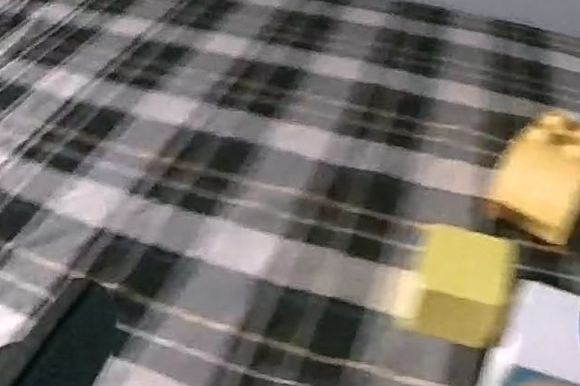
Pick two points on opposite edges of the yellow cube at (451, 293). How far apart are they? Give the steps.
True span ≈ 3.7 cm
Edges: (439, 338), (469, 230)
Span in pixels = √((469 − 439)² + (338 − 230)²) = 112 px
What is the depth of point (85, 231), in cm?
19.7
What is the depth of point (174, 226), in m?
0.21
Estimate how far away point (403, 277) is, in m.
0.20
